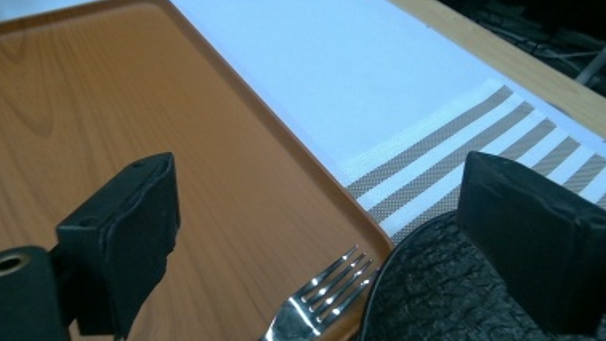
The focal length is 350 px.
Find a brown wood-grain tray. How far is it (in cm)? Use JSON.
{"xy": [92, 85], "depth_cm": 29.1}
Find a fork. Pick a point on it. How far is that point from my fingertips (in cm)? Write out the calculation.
Where the fingertips would meet: pixel (313, 169), depth ≈ 11.2 cm
Fork: pixel (302, 320), depth ≈ 18.5 cm
Ahead = object depth - fingertip depth = 18.5 - 11.2 = 7.3 cm
Right of the fingertips ≈ 0.0 cm
Down from the fingertips ≈ 8.5 cm
Straight-line distance = √(ahead² + right² + down²) = √(7.3² + 0.0² + 8.5²) = 11.2 cm
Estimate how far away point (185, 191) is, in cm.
23.4
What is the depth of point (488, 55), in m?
0.383
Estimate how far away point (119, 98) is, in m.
0.284
